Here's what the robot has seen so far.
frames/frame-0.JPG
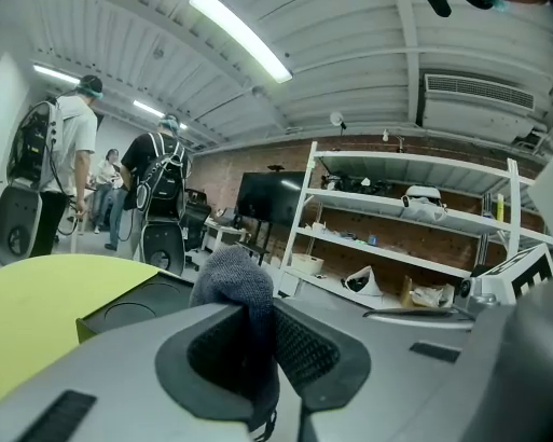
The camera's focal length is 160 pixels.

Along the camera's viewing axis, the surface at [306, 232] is 6 ft out.
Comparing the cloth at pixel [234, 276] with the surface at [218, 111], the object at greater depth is the surface at [218, 111].
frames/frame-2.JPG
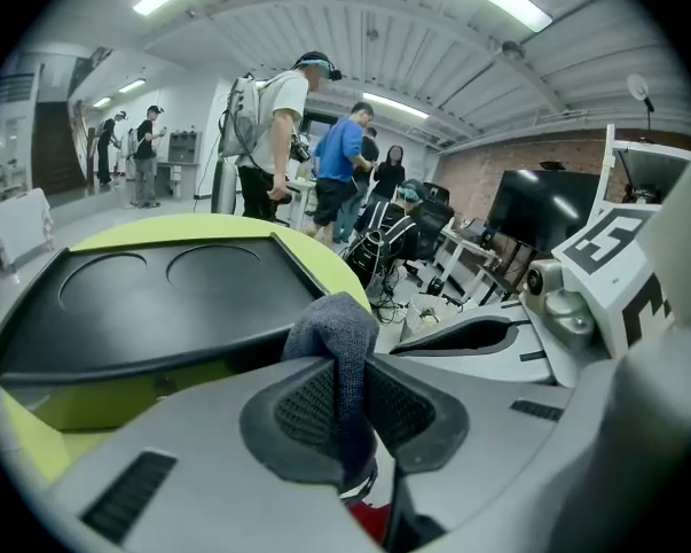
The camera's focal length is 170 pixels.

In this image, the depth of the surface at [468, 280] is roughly 8 ft.
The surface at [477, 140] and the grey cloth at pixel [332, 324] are 14 ft apart.
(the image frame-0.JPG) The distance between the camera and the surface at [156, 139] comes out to 3 ft.
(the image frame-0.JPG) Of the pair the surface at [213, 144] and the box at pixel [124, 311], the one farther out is the surface at [213, 144].
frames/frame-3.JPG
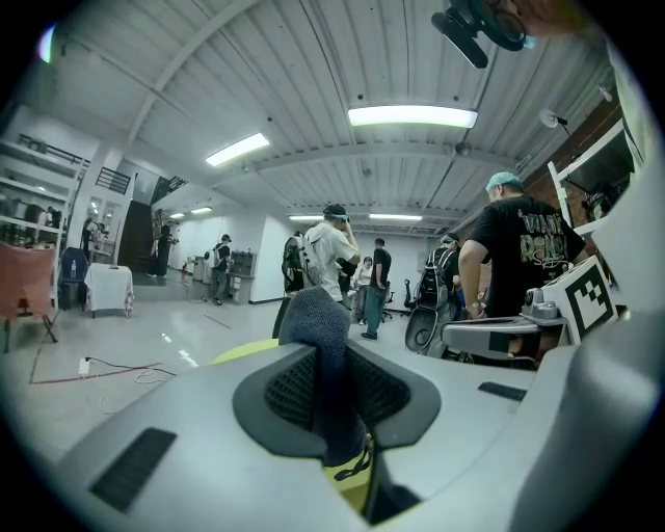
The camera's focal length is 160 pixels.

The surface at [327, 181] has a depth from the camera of 11 ft.
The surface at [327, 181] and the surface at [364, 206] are 4 ft apart.
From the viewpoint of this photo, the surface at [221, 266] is 11 ft away.
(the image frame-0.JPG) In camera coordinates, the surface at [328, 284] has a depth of 5 ft.
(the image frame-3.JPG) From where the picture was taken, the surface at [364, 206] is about 14 ft away.
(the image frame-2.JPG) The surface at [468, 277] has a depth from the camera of 8 ft.
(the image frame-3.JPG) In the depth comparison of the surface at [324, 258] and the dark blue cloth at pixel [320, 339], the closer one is the dark blue cloth at pixel [320, 339].
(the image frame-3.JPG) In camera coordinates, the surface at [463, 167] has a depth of 6 ft.
